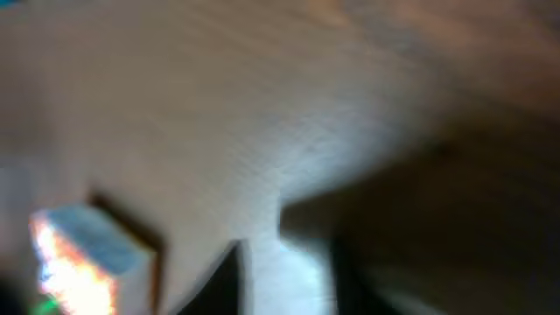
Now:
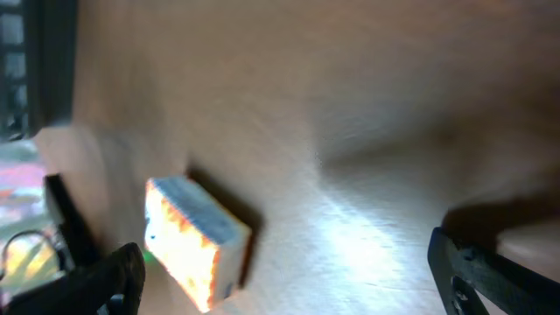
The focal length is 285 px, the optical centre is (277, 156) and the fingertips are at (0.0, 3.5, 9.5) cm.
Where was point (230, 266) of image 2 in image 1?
[136, 293]
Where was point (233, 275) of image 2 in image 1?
[142, 301]
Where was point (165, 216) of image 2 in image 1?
[56, 252]
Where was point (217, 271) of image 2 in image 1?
[118, 303]
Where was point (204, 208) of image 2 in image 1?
[102, 237]
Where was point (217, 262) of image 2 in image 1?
[117, 293]
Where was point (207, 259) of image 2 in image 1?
[104, 293]
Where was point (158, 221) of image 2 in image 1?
[51, 258]
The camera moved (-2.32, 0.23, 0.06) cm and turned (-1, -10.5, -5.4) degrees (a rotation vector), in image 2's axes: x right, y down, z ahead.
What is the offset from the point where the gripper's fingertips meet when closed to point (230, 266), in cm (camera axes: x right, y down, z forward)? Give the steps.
Match in image 1: (136, 293)
Lens distortion: small
Without the rotation = (136, 293) rotated by (1, 10.5, 5.4) degrees = (186, 267)
Disparity in x = 186 - 230 = -44 px
Pixels from centre = 186 - 277 = -91 px
Depth = (focal length · move right - pixels from centre · move ahead) / disparity = (285 · (-2.32) - (-91) · 0.06) / (-44) = (-661.2 - (-5.46)) / (-44) = -655.74 / (-44) = 14.9 cm
Right of the camera = (x - centre x) · depth / focal length = (230 - 277) · 14.9 / 285 = -2.5 cm
Down from the camera = (y - centre y) · depth / focal length = (266 - 156) · 14.9 / 285 = 5.8 cm
Offset = (right, down, depth) - fingertips = (-2.5, 5.8, 14.9) - (0.0, 3.5, 9.5) = (-2.5, 2.3, 5.4) cm
Between the fingers? no
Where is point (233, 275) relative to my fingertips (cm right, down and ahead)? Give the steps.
Match in image 1: (142, 301)
Lens distortion: small
Without the rotation = (142, 301) rotated by (1, 10.5, 5.4) degrees = (191, 275)
Disparity in x = 191 - 233 = -42 px
Pixels from centre = 191 - 277 = -86 px
Depth = (focal length · move right - pixels from centre · move ahead) / disparity = (285 · (-2.32) - (-86) · 0.06) / (-42) = (-661.2 - (-5.16)) / (-42) = -656.04 / (-42) = 15.6 cm
Right of the camera = (x - centre x) · depth / focal length = (233 - 277) · 15.6 / 285 = -2.4 cm
Down from the camera = (y - centre y) · depth / focal length = (275 - 156) · 15.6 / 285 = 6.5 cm
Offset = (right, down, depth) - fingertips = (-2.4, 6.5, 15.6) - (0.0, 3.5, 9.5) = (-2.4, 3.0, 6.1) cm
Between the fingers? no
